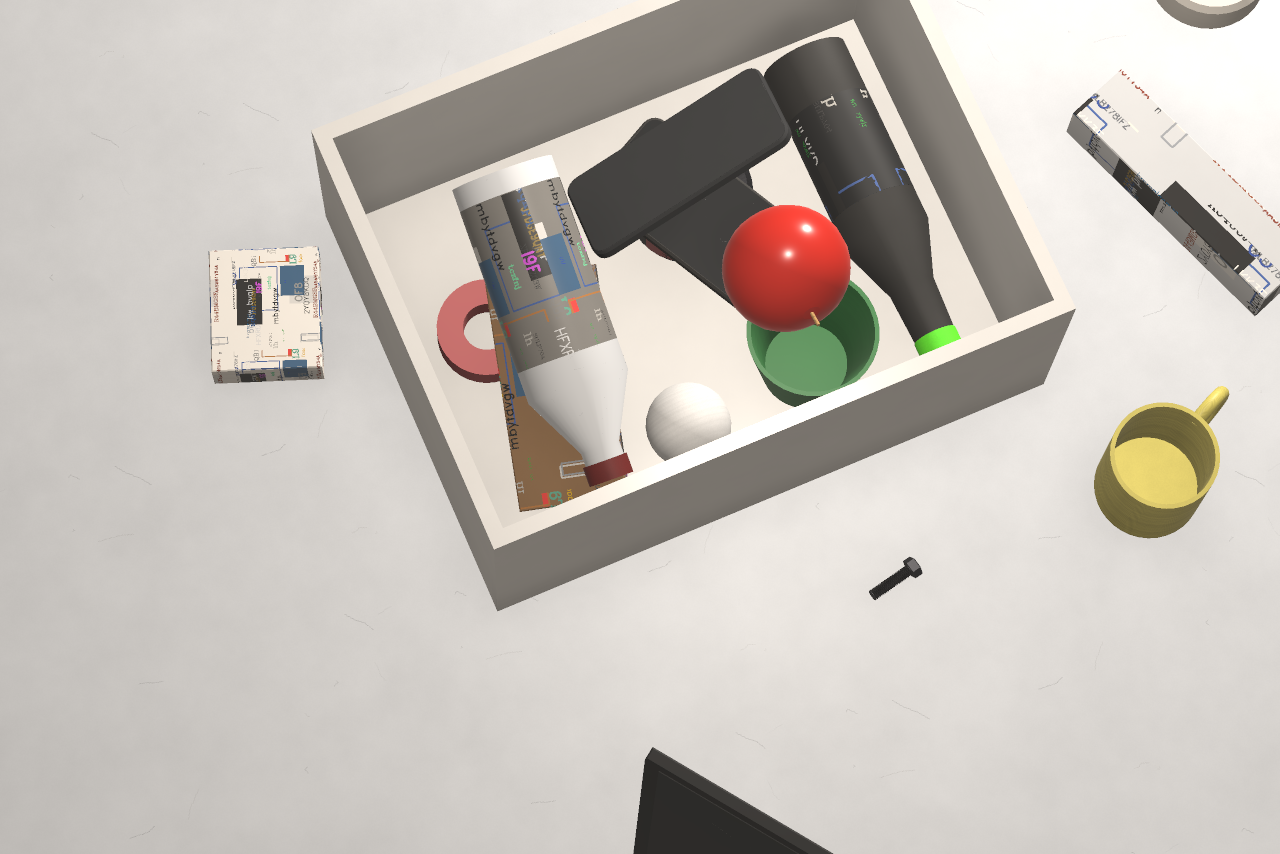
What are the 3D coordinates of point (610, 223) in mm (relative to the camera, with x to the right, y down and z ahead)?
(-19, -132, 2543)

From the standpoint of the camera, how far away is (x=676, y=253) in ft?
8.429

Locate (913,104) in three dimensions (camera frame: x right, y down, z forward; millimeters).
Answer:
(184, -217, 2639)

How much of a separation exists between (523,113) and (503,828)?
1.554 ft

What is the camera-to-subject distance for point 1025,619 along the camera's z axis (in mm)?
2600

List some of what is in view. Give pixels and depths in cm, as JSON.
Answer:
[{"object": "mug", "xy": [1159, 466], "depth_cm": 262.6}, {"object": "box", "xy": [266, 315], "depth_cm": 261.4}]

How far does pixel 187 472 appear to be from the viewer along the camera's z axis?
2.614 metres

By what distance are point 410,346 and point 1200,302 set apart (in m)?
0.563

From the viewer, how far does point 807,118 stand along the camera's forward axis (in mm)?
2633

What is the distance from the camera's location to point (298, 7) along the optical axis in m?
2.706

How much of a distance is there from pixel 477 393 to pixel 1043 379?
0.380 m

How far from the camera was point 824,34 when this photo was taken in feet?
8.878

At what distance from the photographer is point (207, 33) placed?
2.699 metres

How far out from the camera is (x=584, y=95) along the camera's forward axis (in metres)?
2.625

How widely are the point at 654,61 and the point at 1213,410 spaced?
1.436 feet
